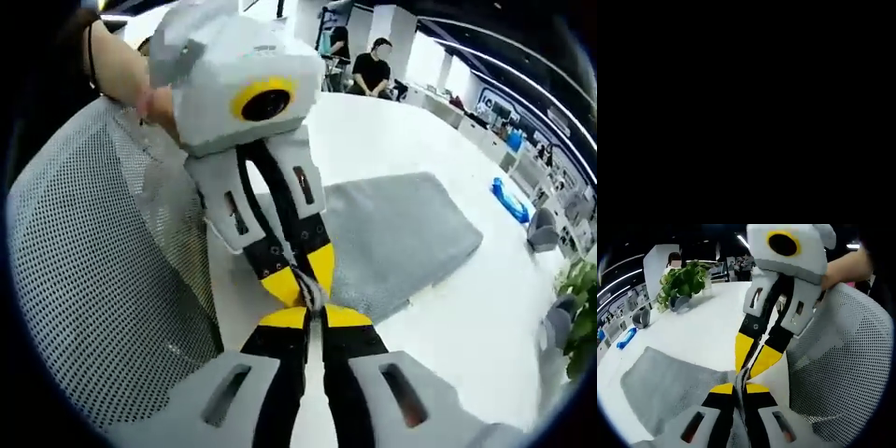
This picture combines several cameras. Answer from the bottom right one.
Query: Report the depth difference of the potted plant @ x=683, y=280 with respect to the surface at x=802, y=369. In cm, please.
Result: 25.9
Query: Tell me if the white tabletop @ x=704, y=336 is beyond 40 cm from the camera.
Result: no
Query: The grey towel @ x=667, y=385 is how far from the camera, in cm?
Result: 13.5
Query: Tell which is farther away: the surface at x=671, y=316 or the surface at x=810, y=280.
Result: surface at x=671, y=316
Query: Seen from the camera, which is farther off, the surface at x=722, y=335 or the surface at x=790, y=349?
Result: surface at x=722, y=335
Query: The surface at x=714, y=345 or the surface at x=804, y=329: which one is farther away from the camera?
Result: surface at x=714, y=345
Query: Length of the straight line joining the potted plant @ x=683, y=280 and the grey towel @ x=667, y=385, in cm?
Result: 53.1
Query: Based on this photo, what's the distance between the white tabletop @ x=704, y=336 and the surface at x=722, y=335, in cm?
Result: 5.1
